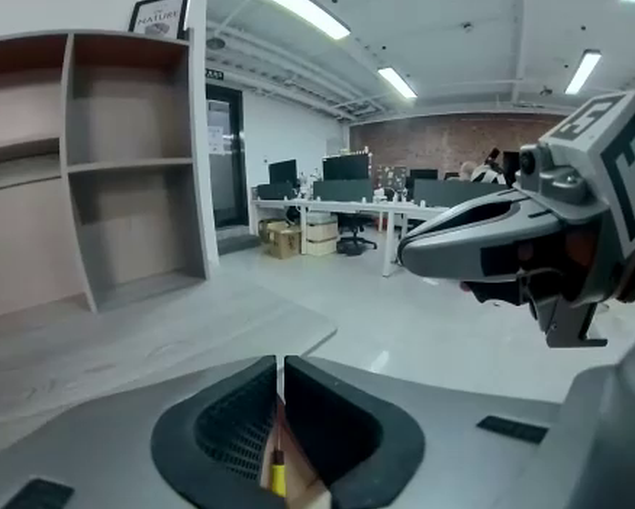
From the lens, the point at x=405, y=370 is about 1.159 m away.
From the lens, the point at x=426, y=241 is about 0.146 m away.
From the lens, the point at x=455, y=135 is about 4.109 m away.
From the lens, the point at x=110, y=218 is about 0.373 m away.
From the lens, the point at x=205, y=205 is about 0.569 m away.
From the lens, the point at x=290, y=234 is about 3.029 m away.
